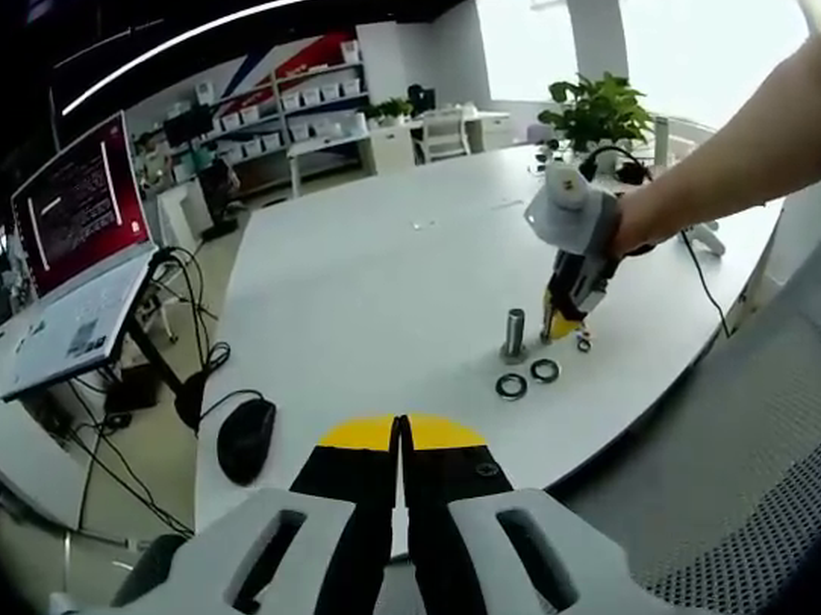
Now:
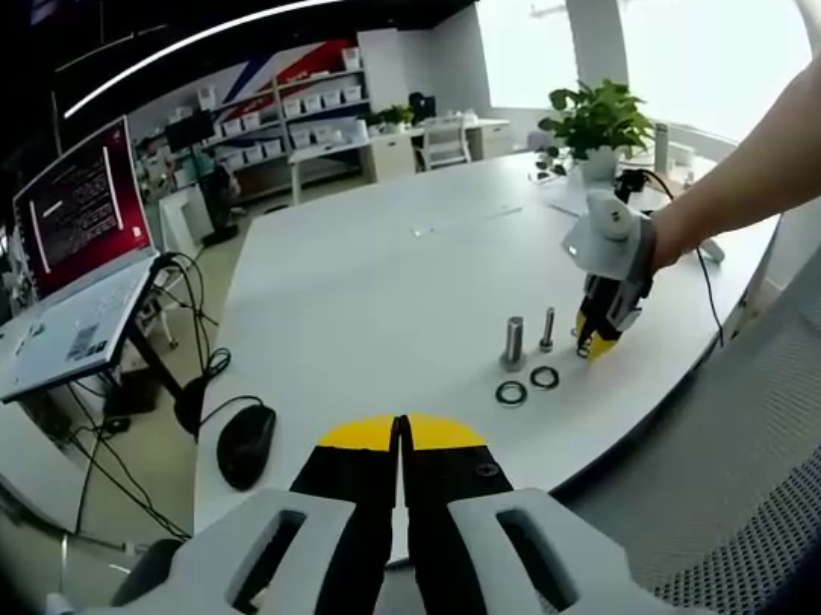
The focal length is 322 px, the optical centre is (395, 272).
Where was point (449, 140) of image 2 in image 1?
[448, 132]
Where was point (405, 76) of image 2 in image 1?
[404, 69]
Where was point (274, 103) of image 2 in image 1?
[273, 97]
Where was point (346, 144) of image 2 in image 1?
[345, 137]
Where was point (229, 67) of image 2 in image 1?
[227, 61]
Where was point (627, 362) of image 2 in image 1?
[627, 356]
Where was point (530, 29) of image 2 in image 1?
[530, 22]
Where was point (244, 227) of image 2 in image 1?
[243, 221]
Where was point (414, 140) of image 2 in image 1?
[413, 132]
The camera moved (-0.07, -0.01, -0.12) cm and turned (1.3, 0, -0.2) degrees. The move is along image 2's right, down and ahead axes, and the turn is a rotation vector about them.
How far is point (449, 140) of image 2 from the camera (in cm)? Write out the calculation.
In image 1: (448, 132)
Lens distortion: too large to triangulate
Depth: about 308.3 cm
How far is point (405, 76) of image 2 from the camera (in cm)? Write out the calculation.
In image 1: (404, 69)
Lens distortion: too large to triangulate
Depth: about 487.8 cm
